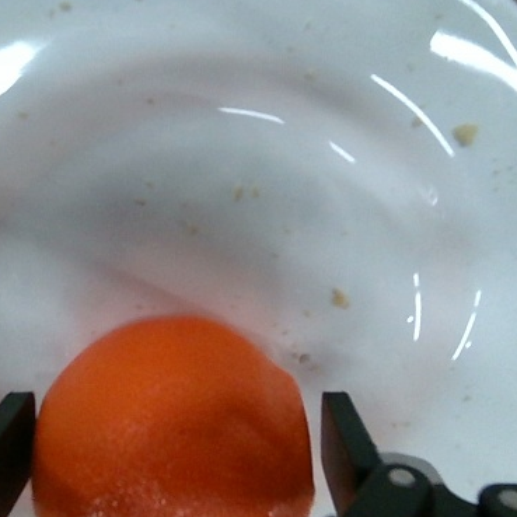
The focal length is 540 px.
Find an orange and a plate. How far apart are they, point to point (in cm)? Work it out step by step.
Orange: at (173, 432), depth ≈ 11.9 cm
Plate: at (247, 107), depth ≈ 14.1 cm
Offset in the image plane ≈ 7.7 cm
Depth offset = 14.1 - 11.9 = 2.2 cm
Total distance = √(offset in the image plane² + depth offset²) = √(7.7² + 2.2²) = 8.0 cm
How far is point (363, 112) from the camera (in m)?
0.140
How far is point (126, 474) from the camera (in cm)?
11.5
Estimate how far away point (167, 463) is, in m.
0.116
